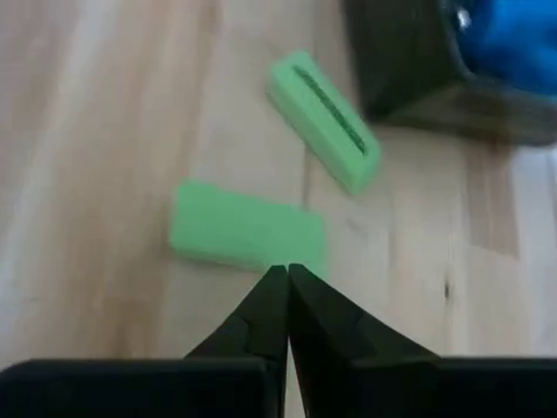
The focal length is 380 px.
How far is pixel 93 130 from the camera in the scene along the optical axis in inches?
4.42

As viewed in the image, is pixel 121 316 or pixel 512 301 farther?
pixel 512 301

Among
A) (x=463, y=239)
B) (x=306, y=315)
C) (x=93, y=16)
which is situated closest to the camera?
(x=306, y=315)

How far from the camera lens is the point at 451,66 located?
0.398ft

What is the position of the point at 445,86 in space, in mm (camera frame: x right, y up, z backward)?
(54, 40, -126)

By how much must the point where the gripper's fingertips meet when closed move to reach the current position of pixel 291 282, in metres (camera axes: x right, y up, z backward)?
(0.000, 0.002, 0.018)

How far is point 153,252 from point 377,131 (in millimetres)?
113

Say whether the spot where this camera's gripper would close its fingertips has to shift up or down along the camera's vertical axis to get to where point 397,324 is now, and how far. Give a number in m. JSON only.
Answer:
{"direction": "down", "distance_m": 0.026}

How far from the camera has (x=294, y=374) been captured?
125 millimetres

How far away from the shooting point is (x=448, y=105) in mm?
140

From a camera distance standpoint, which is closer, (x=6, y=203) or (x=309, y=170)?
(x=6, y=203)

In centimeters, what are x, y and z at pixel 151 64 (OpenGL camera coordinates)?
(-4.4, 5.0, -12.7)

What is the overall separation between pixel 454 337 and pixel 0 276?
6.65 inches

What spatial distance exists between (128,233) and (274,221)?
0.150ft

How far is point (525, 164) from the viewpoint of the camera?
227 millimetres

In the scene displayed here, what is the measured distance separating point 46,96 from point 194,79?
49 mm

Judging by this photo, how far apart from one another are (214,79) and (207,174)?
0.038 metres

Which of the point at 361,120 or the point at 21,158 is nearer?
the point at 21,158

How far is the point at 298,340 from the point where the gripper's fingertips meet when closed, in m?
0.026

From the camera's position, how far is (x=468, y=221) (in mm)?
189

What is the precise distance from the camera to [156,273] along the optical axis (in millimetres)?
111

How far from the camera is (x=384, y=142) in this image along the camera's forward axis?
17.3 cm

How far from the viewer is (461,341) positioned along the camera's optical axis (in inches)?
6.55

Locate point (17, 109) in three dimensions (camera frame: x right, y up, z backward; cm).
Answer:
(-7.5, 2.9, -10.3)

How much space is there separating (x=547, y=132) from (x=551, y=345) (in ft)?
0.350

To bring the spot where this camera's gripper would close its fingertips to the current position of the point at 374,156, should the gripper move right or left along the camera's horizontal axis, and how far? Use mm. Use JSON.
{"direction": "right", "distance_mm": 35}

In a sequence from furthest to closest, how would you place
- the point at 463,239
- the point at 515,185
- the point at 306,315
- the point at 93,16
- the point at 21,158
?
the point at 515,185
the point at 463,239
the point at 93,16
the point at 21,158
the point at 306,315
